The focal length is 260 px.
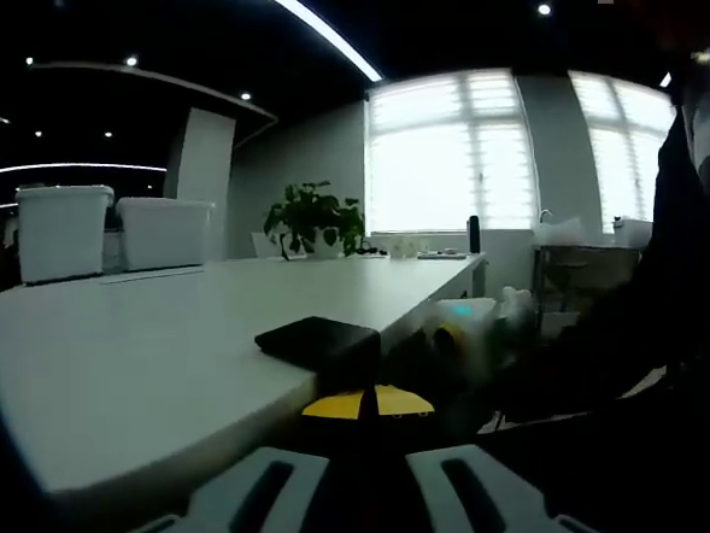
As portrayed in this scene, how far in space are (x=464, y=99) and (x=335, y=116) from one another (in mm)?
1578

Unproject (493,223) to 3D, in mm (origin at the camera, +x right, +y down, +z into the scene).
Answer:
(1239, -385, 2013)

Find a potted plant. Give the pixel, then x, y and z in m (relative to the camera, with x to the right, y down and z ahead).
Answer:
(314, 218), at (-0.161, -0.185, 0.972)

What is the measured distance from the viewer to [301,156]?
3090 millimetres

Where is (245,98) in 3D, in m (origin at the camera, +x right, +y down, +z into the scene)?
(-1.387, -2.061, 2.416)

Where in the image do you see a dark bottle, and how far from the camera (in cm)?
(474, 233), 137.8 cm

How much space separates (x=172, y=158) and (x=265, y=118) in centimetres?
159.3

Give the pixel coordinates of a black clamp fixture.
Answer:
[321, 340]

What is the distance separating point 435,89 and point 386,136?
798 millimetres

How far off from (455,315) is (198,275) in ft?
1.830

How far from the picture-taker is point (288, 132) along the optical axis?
3.210 metres

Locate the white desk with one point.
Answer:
(144, 357)

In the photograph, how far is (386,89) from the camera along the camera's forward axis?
2.443 metres

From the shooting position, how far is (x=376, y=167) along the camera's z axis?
259.3 cm

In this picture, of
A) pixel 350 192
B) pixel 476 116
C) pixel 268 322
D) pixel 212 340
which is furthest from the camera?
pixel 350 192

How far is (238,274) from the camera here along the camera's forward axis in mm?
522

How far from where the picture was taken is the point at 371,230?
2664 millimetres

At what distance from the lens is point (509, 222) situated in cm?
193.4

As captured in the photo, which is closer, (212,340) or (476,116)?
(212,340)

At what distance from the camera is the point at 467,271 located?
544 mm

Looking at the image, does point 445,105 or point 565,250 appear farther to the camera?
point 445,105
